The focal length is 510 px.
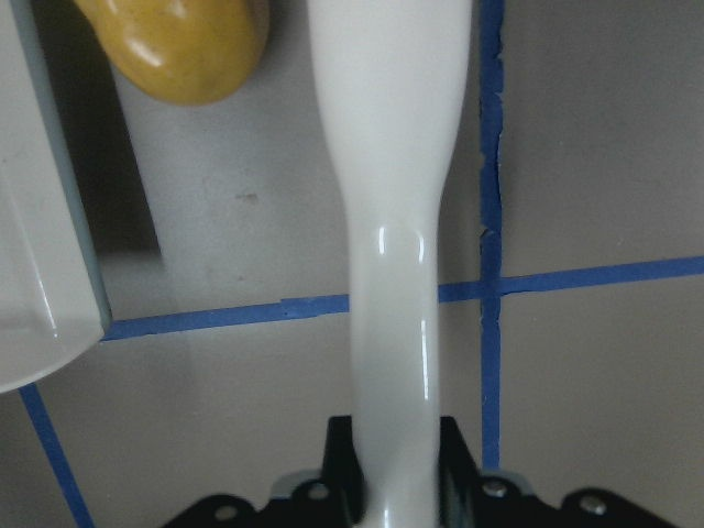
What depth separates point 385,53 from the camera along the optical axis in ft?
0.368

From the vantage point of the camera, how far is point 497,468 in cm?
29.4

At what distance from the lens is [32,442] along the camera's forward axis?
27.5cm

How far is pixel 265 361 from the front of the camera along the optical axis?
26.1 cm

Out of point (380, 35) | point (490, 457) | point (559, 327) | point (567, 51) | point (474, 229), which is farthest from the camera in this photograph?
point (490, 457)

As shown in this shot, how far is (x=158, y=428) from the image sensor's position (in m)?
0.274

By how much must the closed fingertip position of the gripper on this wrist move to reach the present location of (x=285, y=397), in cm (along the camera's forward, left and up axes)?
(11.0, 5.0, -1.3)

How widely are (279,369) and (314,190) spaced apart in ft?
0.316

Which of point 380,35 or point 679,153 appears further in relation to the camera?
point 679,153

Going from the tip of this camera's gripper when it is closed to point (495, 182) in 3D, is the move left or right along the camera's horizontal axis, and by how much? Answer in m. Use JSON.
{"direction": "right", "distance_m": 0.051}

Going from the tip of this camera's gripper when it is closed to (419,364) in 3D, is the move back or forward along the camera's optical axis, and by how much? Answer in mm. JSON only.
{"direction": "back", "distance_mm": 38}

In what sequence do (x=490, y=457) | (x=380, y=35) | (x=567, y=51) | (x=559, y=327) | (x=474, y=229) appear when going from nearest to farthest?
1. (x=380, y=35)
2. (x=567, y=51)
3. (x=474, y=229)
4. (x=559, y=327)
5. (x=490, y=457)

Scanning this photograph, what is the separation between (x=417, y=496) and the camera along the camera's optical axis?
0.406 feet

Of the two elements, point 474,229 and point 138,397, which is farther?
point 138,397

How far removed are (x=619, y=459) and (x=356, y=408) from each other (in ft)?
0.792

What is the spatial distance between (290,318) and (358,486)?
0.133m

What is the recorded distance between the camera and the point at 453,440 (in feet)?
0.461

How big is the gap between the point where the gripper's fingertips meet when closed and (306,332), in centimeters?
10.5

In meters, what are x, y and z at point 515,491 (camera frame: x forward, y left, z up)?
(0.112, -0.035, -0.051)

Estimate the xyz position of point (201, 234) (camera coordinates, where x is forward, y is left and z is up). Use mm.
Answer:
(233, 72, 12)

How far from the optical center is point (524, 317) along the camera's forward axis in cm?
25.6

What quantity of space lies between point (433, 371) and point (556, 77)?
0.151 meters

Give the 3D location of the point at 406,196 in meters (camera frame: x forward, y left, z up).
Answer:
(0.118, -0.011, 0.015)

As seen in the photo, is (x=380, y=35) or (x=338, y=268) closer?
(x=380, y=35)

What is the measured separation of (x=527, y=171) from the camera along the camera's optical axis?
0.747 ft

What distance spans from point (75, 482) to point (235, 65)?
0.255 metres

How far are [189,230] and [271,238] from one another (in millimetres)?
37
